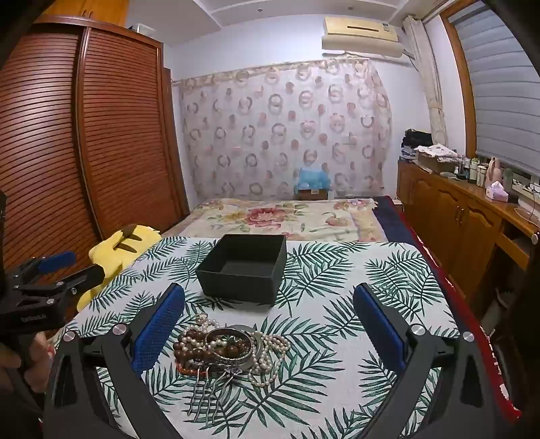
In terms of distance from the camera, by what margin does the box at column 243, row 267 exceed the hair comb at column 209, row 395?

0.24 metres

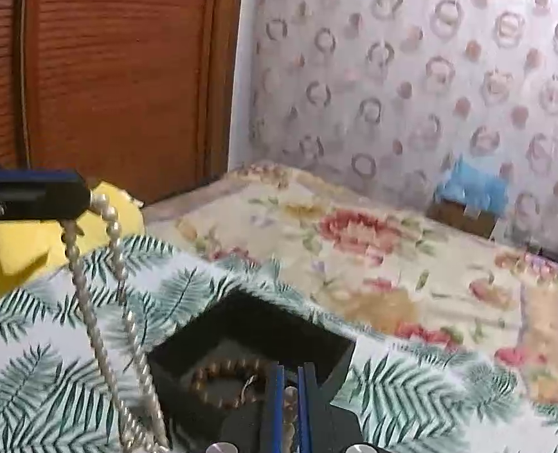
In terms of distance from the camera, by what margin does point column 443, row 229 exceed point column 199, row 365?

1.00 metres

